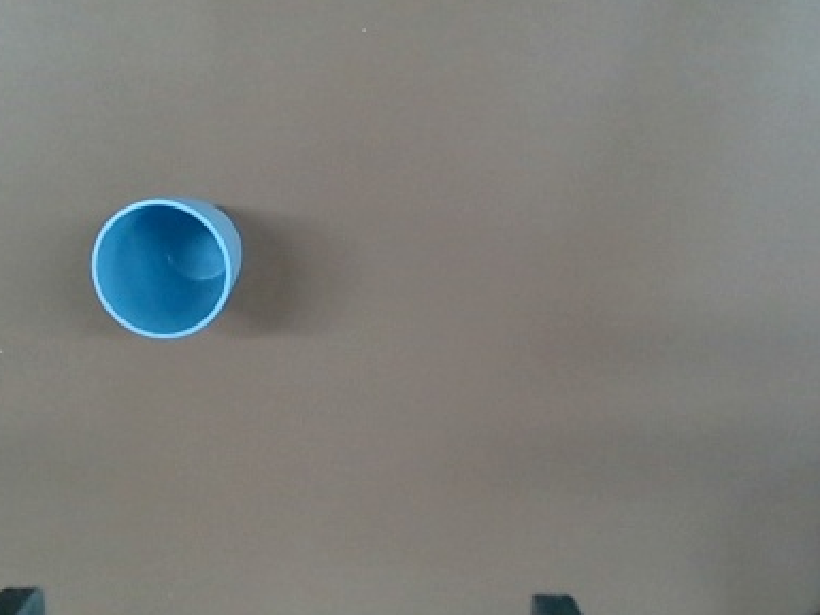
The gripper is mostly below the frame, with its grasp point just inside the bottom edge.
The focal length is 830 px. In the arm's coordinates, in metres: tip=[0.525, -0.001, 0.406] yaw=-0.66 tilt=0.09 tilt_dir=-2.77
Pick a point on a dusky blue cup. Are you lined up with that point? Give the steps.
Dusky blue cup: at (167, 256)
Going straight down, the gripper lands at: (355, 288)
Error right in the image ≈ -0.125 m
Error up in the image ≈ 0.024 m
Image right, in the arm's axes = (cos(yaw), sin(yaw)) = (cos(-0.66), sin(-0.66)) = (0.790, -0.613)
Image up, in the arm's axes = (-sin(yaw), cos(yaw)) = (0.613, 0.790)
Move = error right * image right + error up * image up = -0.125 * (0.790, -0.613) + 0.024 * (0.613, 0.790) = (-0.084, 0.096) m
Goal = tip + move = (0.525, -0.001) + (-0.084, 0.096) = (0.441, 0.095) m
Length of the move = sqrt((-0.084)^2 + 0.096^2) = 0.128 m
Lined up (within 0.02 m)? 0.128 >= 0.02, so no
